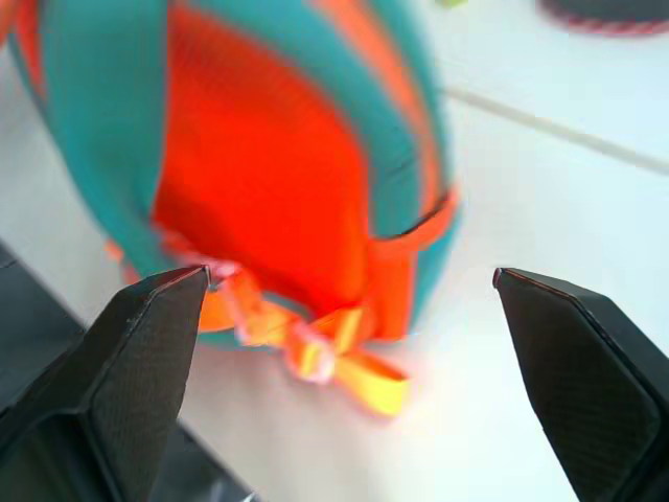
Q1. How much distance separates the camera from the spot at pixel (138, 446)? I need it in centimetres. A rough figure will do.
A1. Approx. 7 centimetres

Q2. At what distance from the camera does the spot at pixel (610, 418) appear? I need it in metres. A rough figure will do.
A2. Approx. 0.06 metres

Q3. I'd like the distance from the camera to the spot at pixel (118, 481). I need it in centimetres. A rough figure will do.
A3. Approx. 6 centimetres

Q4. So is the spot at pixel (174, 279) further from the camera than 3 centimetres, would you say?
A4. Yes

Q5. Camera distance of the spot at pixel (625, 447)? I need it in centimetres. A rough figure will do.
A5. Approx. 6 centimetres

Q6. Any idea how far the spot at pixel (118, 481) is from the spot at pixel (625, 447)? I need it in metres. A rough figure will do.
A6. Approx. 0.08 metres

